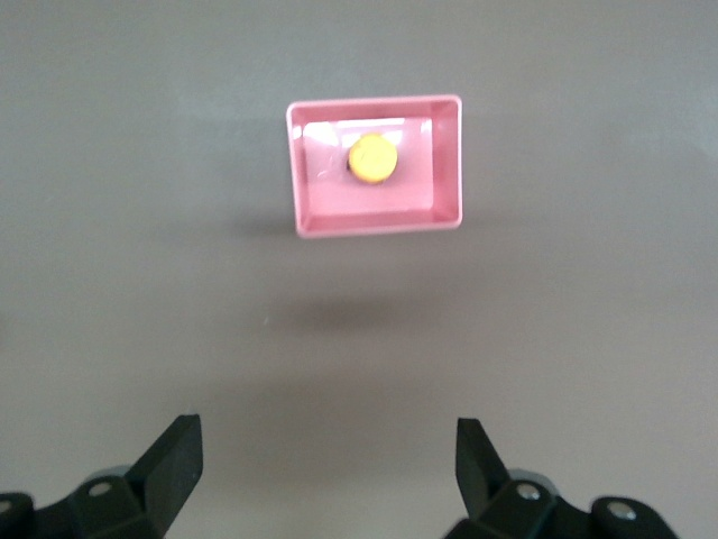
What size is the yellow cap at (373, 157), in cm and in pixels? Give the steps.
Real span ≈ 3.9 cm
Opposite edges: (356, 175), (390, 141)
Apparent span = sqrt((390 - 356)^2 + (175 - 141)^2) = 48 px
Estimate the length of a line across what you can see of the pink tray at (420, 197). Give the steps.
Real span ≈ 11.0 cm
Opposite edges: (373, 99), (379, 232)
Apparent span = sqrt((379 - 373)^2 + (232 - 99)^2) = 133 px
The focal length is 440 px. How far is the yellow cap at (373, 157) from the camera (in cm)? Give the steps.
Distance from the camera = focal length * real span / apparent span = 440 * 3.9 / 48 = 35.8 cm
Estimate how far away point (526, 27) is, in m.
0.412
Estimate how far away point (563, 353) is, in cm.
49.3
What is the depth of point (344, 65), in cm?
40.7
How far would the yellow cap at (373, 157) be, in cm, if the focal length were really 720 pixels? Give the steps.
Distance from the camera = focal length * real span / apparent span = 720 * 3.9 / 48 = 58.5 cm
